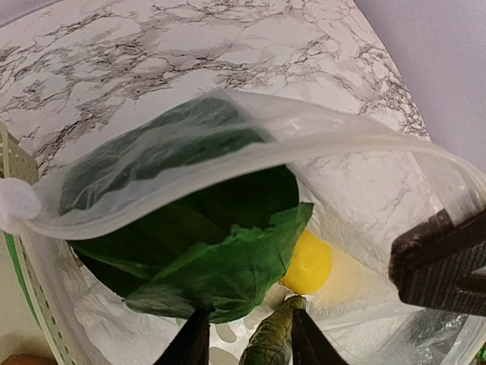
Operator: In this photo, is the basket at [46, 277] on the right or the left side of the gripper?
Robot: left
Operator: Will moving the gripper forward by 8.6 centimeters overshoot the basket at [46, 277] at the fingertips? (Y/N)
Robot: Y
Operator: Taking the basket at [46, 277] as the fixed target, in which direction, right or left, must the yellow lemon travel within the frame?
Robot: left
